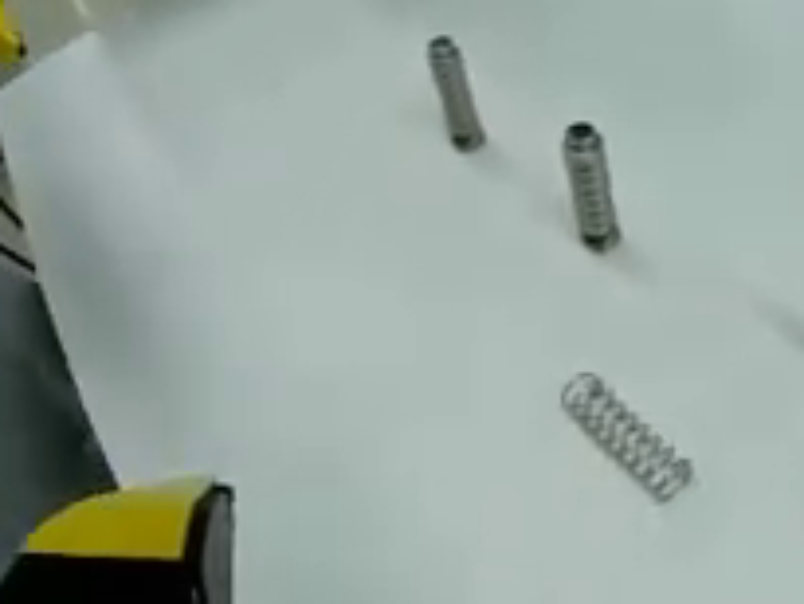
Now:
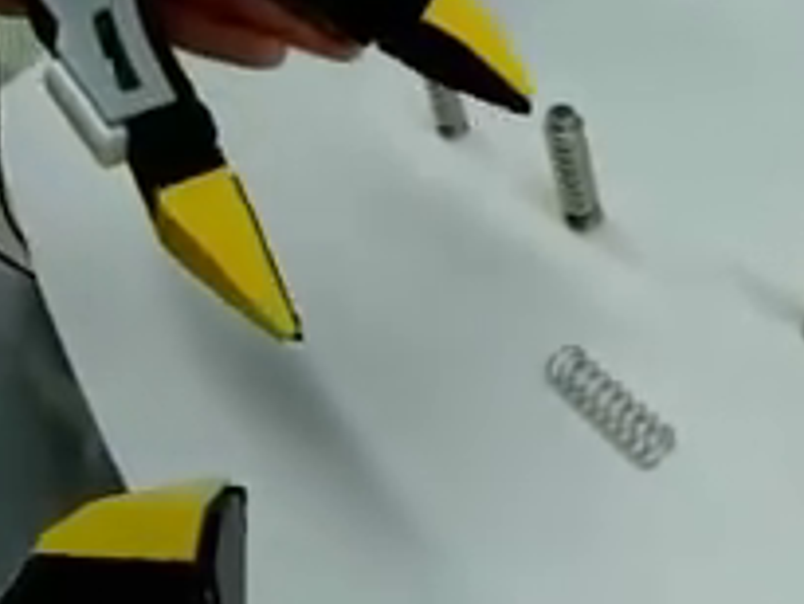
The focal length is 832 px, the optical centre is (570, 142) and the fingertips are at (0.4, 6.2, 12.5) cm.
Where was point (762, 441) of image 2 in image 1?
[780, 472]
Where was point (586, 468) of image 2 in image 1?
[600, 497]
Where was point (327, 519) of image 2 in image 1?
[333, 539]
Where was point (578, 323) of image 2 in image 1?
[594, 350]
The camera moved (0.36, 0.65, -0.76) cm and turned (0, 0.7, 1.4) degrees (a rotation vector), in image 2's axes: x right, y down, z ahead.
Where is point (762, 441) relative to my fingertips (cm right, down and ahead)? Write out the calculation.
In image 1: (780, 472)
Lens distortion: too large to triangulate
Estimated depth ≈ 25.6 cm
Right of the camera ≈ 6.3 cm
Down from the camera ≈ 9.8 cm
From the fingertips = (right, down, depth) - fingertips = (6.3, 9.8, 25.6) - (0.4, 6.2, 12.5) = (5.9, 3.6, 13.1) cm
Would closing now pinch that exact spot? no
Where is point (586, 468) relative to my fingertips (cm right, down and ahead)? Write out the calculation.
In image 1: (600, 497)
Lens distortion: too large to triangulate
Estimated depth ≈ 26.0 cm
Right of the camera ≈ 0.5 cm
Down from the camera ≈ 10.8 cm
From the fingertips = (right, down, depth) - fingertips = (0.5, 10.8, 26.0) - (0.4, 6.2, 12.5) = (0.1, 4.6, 13.5) cm
Would closing now pinch that exact spot? no
